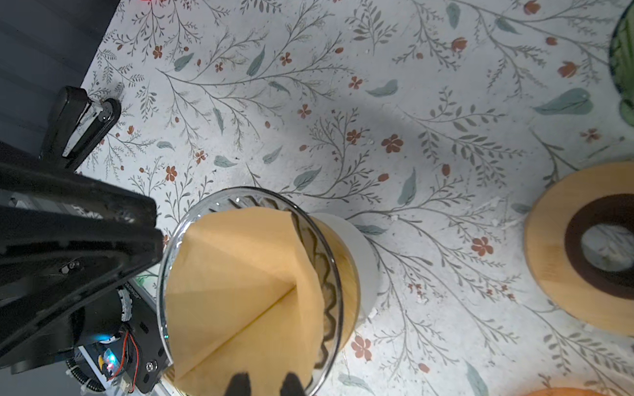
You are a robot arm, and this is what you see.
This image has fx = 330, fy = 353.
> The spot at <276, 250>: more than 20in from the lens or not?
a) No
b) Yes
a
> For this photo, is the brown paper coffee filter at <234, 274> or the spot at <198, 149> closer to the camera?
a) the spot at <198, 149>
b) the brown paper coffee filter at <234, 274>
b
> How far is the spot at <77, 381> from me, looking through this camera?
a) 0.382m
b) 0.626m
a
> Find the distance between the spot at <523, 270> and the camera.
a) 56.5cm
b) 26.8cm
b
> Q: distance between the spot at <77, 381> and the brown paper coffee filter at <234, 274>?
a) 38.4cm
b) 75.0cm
a
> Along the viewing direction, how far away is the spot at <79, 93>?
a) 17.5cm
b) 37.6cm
b
